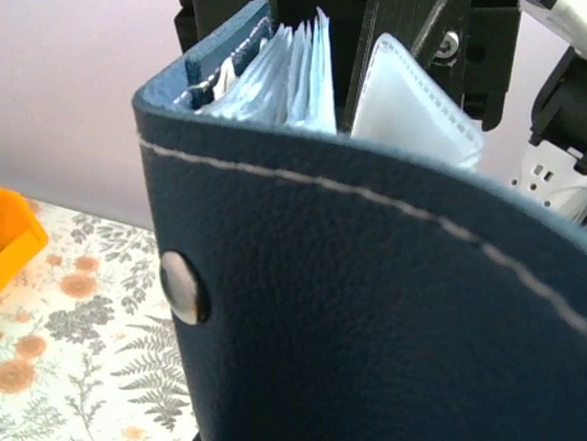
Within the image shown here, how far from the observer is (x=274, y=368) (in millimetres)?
58

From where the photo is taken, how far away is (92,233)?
73.4cm

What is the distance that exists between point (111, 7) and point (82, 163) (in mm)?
233

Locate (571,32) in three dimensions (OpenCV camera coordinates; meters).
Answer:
(0.166, -0.113, 0.332)

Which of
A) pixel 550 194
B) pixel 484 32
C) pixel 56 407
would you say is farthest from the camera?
pixel 56 407

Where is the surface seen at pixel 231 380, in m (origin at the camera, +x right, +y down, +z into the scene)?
(-0.007, 0.018, 0.061)

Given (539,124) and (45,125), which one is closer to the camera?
(539,124)

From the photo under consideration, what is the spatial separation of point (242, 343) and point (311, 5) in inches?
4.51

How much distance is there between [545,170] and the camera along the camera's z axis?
1.489 ft

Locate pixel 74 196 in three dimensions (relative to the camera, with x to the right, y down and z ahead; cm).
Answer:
(-33.6, -3.6, 83.7)

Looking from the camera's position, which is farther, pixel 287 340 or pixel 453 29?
pixel 453 29

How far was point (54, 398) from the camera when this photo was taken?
51.6 centimetres

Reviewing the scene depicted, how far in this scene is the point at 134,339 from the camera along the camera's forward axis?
60.3 centimetres

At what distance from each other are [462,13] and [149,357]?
535 mm

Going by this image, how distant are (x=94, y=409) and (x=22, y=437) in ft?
0.218

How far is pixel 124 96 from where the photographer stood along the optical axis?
0.754 metres

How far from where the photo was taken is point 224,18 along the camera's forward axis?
136 millimetres

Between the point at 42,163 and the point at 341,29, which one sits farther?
the point at 42,163

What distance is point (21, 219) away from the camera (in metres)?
0.638

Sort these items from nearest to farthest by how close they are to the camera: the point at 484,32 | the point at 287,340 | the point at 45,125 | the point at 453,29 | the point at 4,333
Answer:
the point at 287,340, the point at 453,29, the point at 484,32, the point at 4,333, the point at 45,125

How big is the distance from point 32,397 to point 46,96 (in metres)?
0.431

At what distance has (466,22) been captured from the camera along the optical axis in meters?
0.134

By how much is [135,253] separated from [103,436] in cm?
27.8
